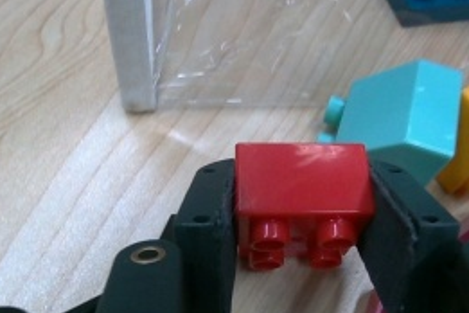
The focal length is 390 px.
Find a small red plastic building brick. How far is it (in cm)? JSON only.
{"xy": [302, 202], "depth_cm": 8.7}
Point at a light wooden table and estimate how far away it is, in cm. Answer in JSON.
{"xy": [11, 128], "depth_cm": 12.5}
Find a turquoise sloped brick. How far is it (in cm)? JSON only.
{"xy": [407, 116], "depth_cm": 10.3}
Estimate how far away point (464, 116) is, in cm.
11.1
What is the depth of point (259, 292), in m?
0.110
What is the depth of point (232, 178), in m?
0.092
